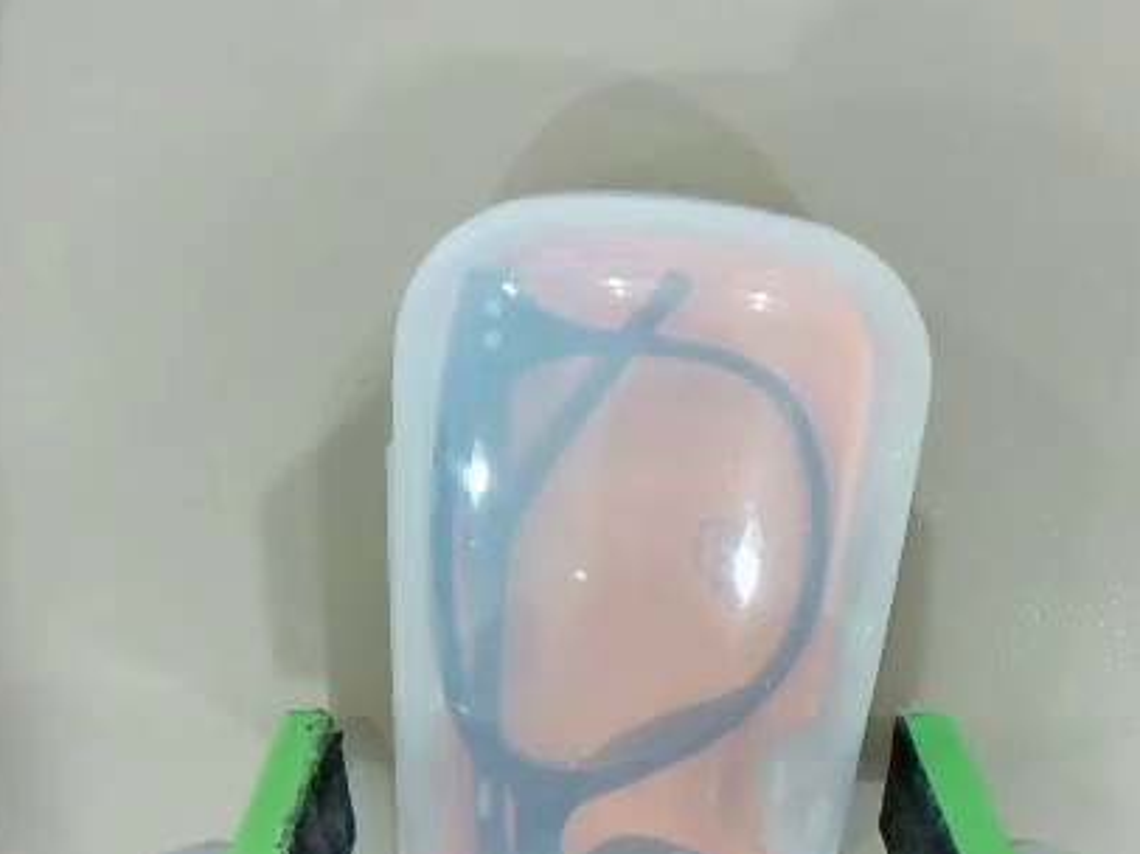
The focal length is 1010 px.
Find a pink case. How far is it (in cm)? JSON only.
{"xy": [641, 613], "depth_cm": 12.5}
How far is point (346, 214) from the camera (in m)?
0.126
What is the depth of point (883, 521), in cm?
13.2
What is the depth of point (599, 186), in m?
0.127
